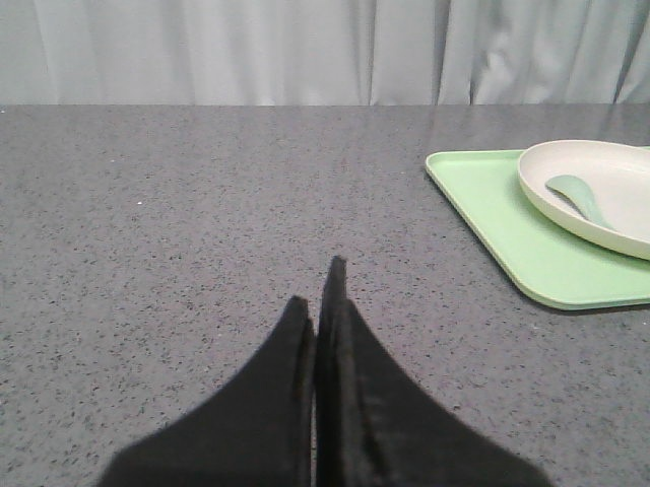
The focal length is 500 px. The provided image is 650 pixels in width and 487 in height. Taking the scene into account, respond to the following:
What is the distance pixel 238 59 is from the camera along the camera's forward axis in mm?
701

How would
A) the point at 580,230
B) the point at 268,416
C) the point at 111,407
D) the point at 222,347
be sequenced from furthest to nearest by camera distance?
the point at 580,230 → the point at 222,347 → the point at 111,407 → the point at 268,416

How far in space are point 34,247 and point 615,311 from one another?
0.461 metres

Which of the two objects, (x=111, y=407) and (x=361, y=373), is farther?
(x=111, y=407)

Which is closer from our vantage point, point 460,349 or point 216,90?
point 460,349

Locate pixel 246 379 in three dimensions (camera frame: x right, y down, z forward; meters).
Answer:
(-0.013, 0.026, 0.081)

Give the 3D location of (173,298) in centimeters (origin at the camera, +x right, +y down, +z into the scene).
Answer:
(-11.2, 5.7, 36.6)

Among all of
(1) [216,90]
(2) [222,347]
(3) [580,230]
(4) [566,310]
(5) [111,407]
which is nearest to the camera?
(5) [111,407]

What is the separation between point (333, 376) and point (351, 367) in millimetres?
10

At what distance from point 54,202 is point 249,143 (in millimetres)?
228

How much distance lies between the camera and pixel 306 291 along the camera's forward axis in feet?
1.249

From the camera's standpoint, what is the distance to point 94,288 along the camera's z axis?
371 millimetres

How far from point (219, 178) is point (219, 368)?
26.2cm

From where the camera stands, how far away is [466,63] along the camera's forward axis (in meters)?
0.754

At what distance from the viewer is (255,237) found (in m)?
0.439

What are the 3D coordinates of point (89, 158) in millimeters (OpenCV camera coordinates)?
(-259, -68, 551)

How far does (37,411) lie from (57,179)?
294mm

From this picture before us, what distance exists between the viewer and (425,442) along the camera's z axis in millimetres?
64

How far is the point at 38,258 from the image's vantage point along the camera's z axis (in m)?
0.398

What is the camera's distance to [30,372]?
0.304 meters

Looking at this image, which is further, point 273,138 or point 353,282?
point 273,138

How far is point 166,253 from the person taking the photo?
0.414 metres
